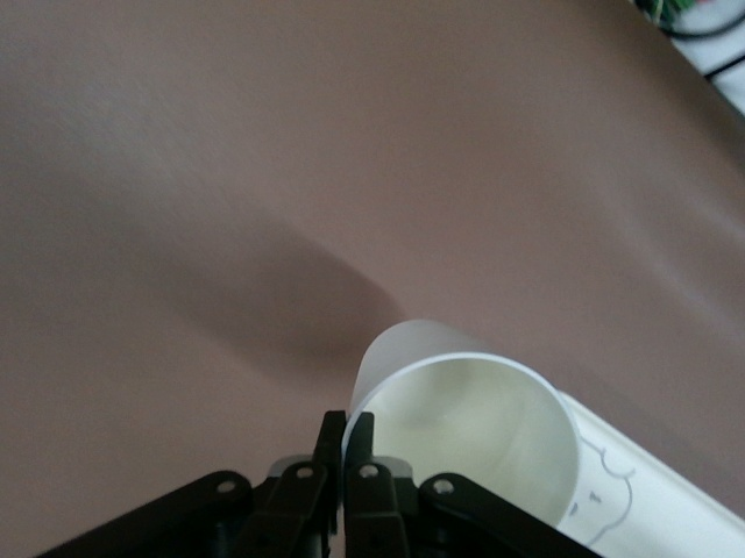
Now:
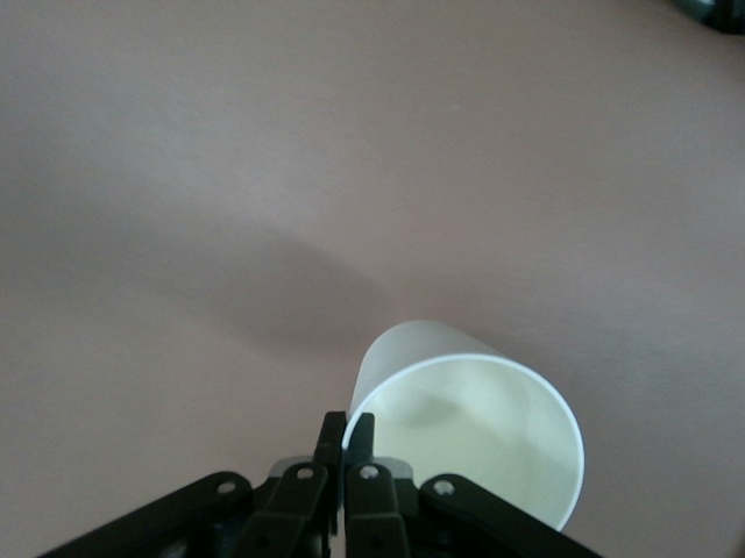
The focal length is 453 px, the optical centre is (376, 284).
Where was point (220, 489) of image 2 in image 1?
on the gripper
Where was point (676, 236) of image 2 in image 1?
[431, 94]
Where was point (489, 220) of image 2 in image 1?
[232, 19]
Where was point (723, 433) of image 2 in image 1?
[446, 321]
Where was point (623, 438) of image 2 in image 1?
[338, 306]
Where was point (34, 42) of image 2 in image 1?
out of view
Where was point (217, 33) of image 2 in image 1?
out of view
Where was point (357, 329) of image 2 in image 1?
[47, 102]
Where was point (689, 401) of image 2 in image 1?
[417, 278]
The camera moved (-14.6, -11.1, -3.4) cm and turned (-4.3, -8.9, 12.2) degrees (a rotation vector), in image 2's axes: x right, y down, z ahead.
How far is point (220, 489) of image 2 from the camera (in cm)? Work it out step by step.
Match in image 1: it moves with the camera, so can't triangulate
Depth by eye ≈ 10.9 cm
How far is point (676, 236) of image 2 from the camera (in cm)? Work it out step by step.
Match in image 1: (431, 94)
Lens distortion: small
Corrected for the turn = (431, 94) rotated by (4.3, 8.9, -12.2) degrees = (459, 32)
Shift in x = 459 - 676 = -217 px
Pixels from centre = 459 - 376 = 83 px
Depth = (focal length × move right - pixels from centre × move ahead) / shift = (453 × (-14.6) - 83 × (-3.4)) / (-217) = (-6613.8 - (-282.2)) / (-217) = -6331.6 / (-217) = 29.2 cm
